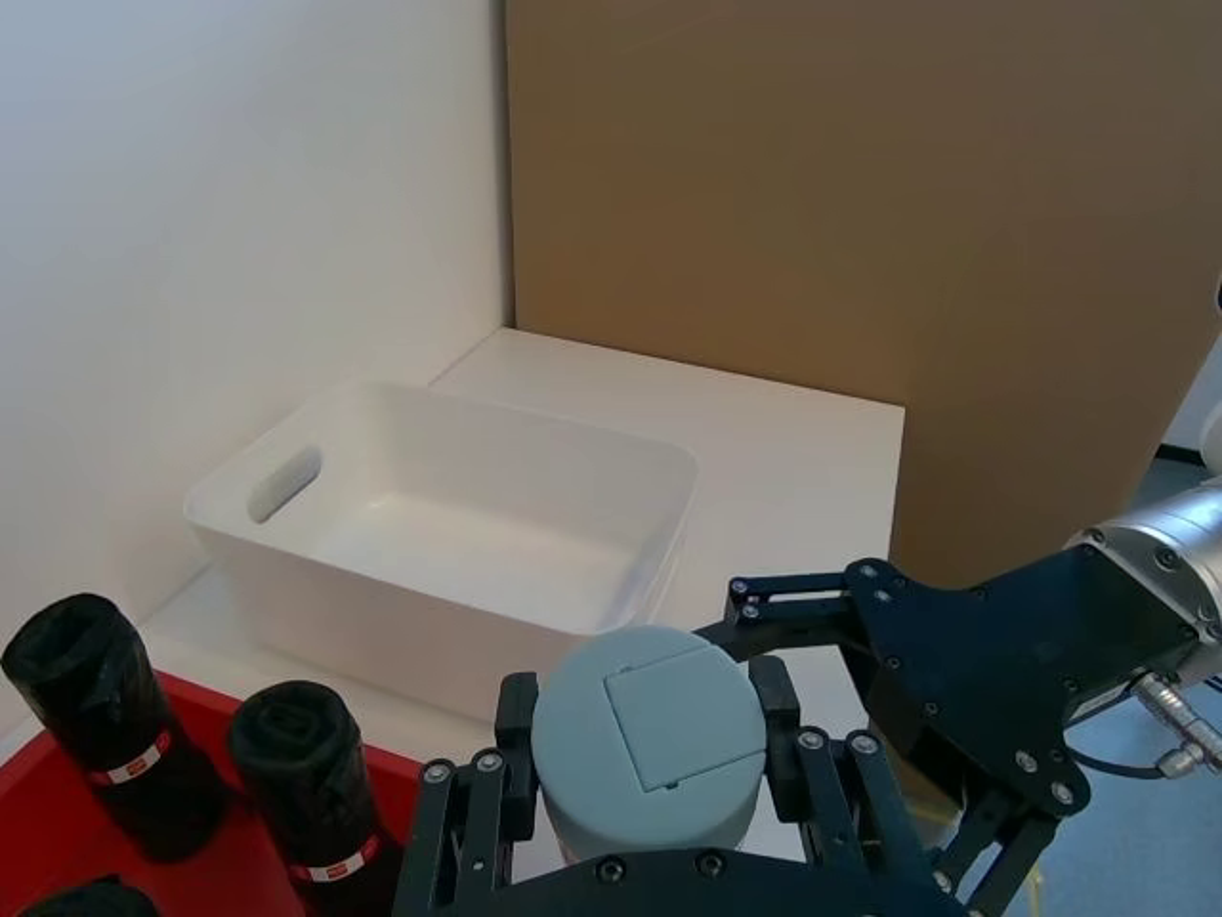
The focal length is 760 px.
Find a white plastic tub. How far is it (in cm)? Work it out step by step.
Location: (422, 543)
Edge pixels: (394, 691), (461, 400)
Apparent span = √((461 − 394)² + (691 − 400)²) = 299 px
Physical span ≈ 22.1 cm
Distance from the camera = focal length × physical span ÷ apparent span = 760 × 22.1 ÷ 299 = 56.2 cm
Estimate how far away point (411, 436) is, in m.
0.611
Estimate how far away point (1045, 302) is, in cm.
71.6
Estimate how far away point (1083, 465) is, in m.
0.777
